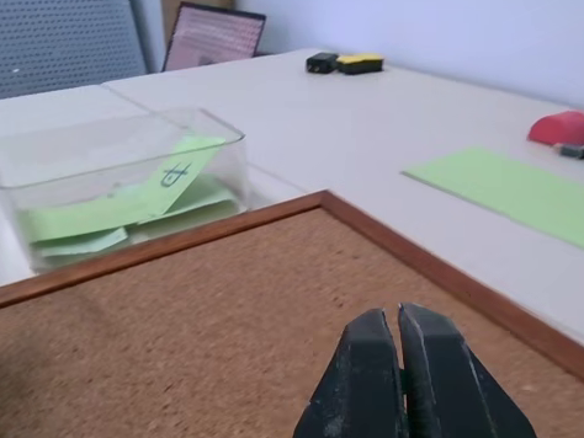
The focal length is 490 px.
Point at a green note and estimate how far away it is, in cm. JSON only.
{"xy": [139, 203], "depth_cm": 32.1}
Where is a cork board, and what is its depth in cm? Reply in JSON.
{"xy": [146, 389], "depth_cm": 19.6}
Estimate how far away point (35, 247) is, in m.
0.288
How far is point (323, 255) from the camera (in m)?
0.281
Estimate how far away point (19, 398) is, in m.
0.192
